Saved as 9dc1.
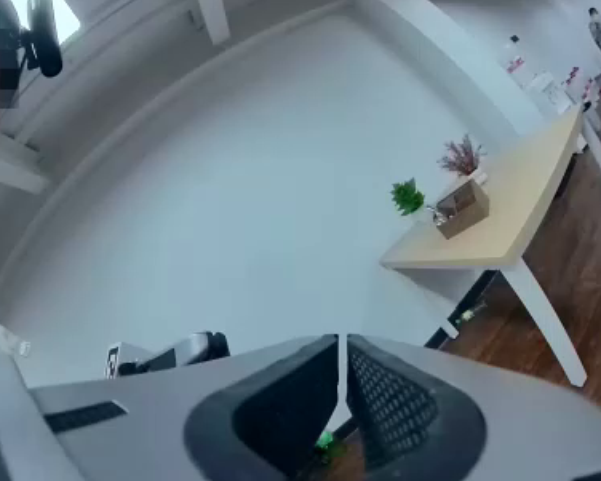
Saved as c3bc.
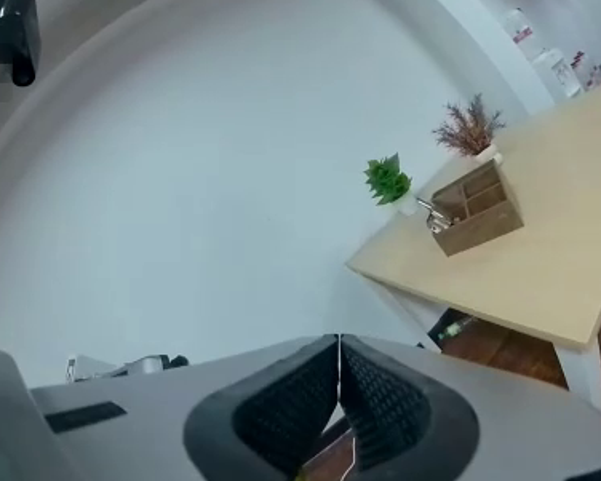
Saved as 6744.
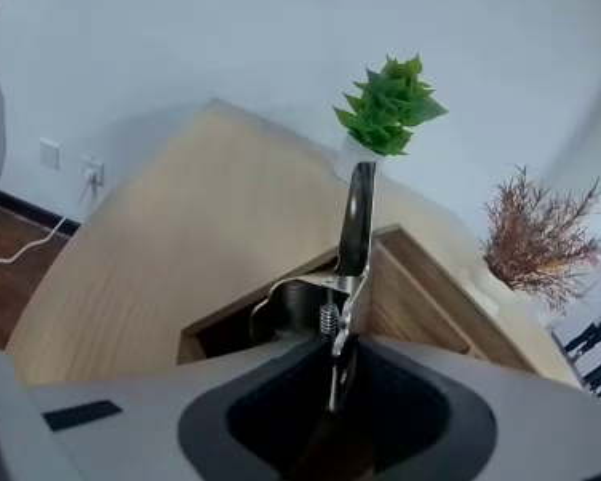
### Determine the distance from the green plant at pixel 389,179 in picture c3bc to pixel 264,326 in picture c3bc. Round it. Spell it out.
eighty-six centimetres

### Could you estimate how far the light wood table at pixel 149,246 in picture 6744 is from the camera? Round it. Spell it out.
twenty-one centimetres

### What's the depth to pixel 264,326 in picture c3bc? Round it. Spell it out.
one hundred twelve centimetres

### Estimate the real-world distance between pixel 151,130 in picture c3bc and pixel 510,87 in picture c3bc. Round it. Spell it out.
two hundred seven centimetres

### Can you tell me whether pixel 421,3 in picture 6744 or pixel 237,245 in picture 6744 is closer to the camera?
pixel 237,245 in picture 6744

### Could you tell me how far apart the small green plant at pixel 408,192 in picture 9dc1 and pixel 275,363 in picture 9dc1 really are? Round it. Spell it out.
one hundred thirty-four centimetres

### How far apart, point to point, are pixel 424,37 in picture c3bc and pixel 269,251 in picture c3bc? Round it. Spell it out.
one hundred seventy-two centimetres

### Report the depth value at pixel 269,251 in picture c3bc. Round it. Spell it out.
one hundred twelve centimetres

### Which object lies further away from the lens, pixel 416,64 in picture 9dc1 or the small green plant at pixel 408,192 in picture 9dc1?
pixel 416,64 in picture 9dc1

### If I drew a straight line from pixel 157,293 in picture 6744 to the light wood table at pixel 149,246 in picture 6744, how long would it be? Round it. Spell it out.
five centimetres

